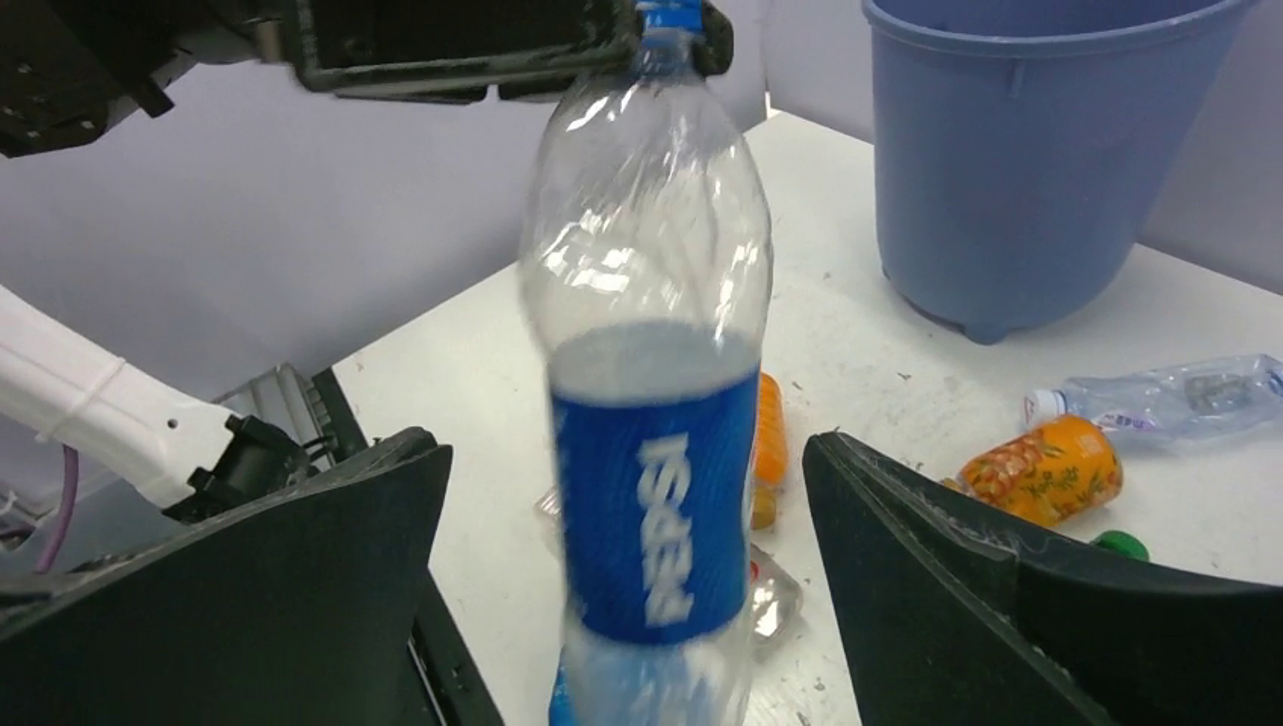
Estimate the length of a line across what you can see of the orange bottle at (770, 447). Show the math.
True size ≈ 11.7 cm
Endpoints: (767, 526), (774, 379)
Size in the image = √((774 - 767)² + (526 - 379)²) = 147 px
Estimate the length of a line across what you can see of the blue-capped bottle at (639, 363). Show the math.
True size ≈ 4.8 cm
Endpoints: (546, 363), (758, 363)
Size in the image = 758 - 546 = 212 px
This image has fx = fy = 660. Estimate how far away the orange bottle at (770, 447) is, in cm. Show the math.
Distance from the camera = focal length × true size / size in the image = 660 × 11.7 / 147 = 52.5 cm
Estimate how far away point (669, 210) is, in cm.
13.5
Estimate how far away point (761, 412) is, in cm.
50.2
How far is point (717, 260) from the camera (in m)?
0.138
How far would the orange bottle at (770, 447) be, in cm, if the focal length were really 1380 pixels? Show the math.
Distance from the camera = focal length × true size / size in the image = 1380 × 11.7 / 147 = 109.8 cm
